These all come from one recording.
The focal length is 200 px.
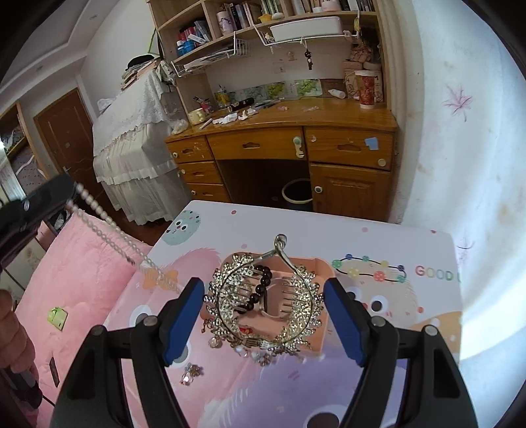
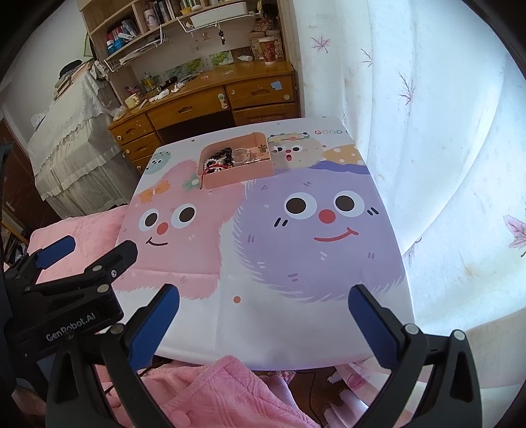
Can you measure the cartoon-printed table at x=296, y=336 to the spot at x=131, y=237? 44.5cm
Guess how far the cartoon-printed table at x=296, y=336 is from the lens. 27.6cm
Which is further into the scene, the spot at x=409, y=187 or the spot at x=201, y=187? the spot at x=201, y=187
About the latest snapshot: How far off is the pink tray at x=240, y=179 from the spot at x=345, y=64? 38.7cm
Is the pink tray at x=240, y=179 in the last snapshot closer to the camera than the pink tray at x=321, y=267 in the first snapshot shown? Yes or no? no
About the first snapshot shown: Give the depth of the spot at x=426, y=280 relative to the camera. 24.1cm
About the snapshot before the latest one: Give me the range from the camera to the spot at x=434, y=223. 31.6cm
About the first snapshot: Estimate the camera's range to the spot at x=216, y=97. 115.6cm
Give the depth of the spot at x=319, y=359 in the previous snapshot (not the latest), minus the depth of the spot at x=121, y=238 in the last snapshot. -22.7cm
